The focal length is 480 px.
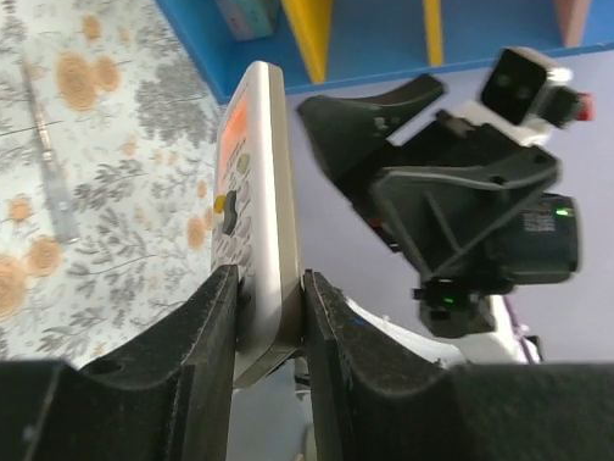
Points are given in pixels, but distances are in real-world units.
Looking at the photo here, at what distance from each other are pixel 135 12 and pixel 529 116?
0.362 meters

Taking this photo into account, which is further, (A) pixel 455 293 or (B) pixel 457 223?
(A) pixel 455 293

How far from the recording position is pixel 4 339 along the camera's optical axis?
0.974 feet

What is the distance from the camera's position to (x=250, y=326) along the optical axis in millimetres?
137

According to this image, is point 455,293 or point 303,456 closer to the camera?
point 455,293

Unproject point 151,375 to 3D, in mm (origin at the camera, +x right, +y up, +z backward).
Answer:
(-23, -21, -69)

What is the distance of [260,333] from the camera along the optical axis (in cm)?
13.5

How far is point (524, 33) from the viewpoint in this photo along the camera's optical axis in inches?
20.30

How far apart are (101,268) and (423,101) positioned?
283mm

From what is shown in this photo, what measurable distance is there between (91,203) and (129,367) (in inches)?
13.59

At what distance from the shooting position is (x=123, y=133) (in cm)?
42.3

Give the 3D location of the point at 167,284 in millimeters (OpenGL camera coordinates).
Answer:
(-144, -56, -484)

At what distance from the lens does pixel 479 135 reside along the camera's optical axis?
0.311 meters

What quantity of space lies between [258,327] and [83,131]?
0.311m

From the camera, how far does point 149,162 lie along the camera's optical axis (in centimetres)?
46.0

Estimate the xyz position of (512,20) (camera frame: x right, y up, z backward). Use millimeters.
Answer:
(223, 229, -529)

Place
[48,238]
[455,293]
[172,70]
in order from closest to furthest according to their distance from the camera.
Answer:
[48,238], [455,293], [172,70]

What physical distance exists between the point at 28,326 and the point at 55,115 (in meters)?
0.155

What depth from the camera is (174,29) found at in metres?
0.508

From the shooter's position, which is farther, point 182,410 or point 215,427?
point 215,427

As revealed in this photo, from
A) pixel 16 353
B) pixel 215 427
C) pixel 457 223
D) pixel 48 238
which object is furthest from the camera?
pixel 48 238

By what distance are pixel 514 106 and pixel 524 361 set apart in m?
0.297

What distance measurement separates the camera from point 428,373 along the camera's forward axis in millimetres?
74
